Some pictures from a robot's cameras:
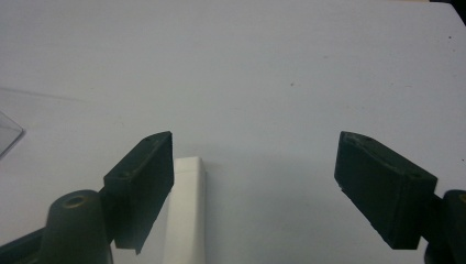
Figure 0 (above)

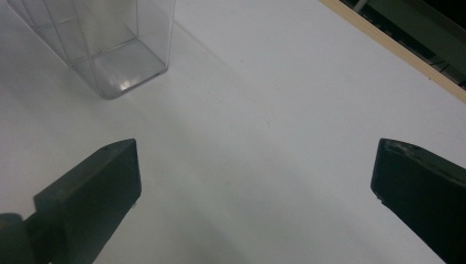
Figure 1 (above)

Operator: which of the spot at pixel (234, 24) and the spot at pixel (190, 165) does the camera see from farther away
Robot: spot at pixel (234, 24)
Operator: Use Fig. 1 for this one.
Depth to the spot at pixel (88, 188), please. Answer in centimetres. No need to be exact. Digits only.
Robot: 6
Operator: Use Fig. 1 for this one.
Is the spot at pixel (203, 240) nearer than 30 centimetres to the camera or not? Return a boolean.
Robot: true
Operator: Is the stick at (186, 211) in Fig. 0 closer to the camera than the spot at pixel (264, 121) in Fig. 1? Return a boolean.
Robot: true
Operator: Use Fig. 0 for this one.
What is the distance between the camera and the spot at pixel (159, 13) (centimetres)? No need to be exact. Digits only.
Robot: 34
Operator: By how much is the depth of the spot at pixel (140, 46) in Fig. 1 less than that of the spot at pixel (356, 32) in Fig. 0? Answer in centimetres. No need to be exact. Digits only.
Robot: 7
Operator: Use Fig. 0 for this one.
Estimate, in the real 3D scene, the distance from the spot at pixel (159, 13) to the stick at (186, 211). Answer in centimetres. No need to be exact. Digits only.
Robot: 30
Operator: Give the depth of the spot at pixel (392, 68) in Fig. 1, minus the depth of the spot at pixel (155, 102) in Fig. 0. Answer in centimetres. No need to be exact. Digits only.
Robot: 7
